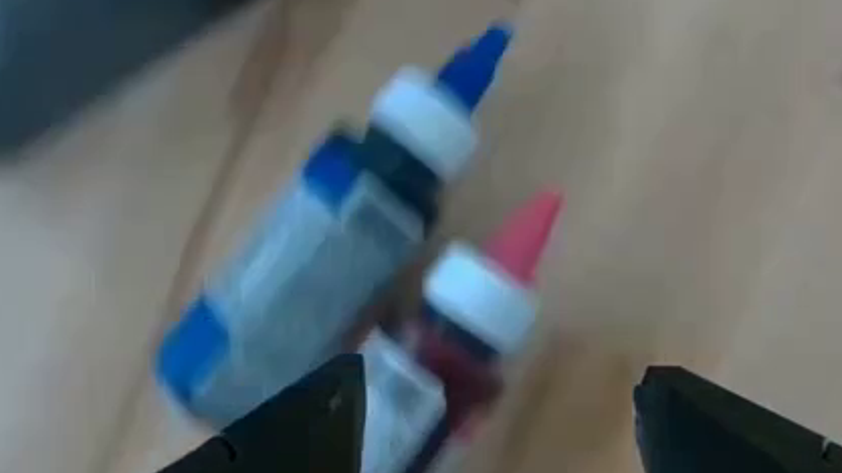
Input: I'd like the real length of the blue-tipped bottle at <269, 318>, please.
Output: That's around 11.9 cm.
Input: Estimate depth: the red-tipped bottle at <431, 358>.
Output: 14.8 cm, roughly.
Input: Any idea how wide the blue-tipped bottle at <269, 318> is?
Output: Something like 3.3 cm.
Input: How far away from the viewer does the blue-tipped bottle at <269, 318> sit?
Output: Depth: 15.0 cm.
